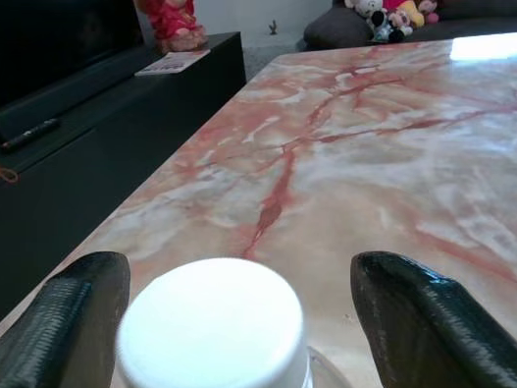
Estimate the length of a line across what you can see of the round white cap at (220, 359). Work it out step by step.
Real size ≈ 3.0 cm
Edges: (123, 373), (305, 347)
Apparent size = sqrt((305 - 123)^2 + (373 - 347)^2) = 184 px
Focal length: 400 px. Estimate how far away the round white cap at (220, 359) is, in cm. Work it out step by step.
Distance = focal length * real size / apparent size = 400 * 3.0 / 184 = 6.5 cm
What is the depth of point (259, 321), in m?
0.066
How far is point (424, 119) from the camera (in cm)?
39.4
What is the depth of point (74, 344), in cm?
6.3
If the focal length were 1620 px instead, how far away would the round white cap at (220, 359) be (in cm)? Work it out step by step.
Distance = focal length * real size / apparent size = 1620 * 3.0 / 184 = 26.4 cm
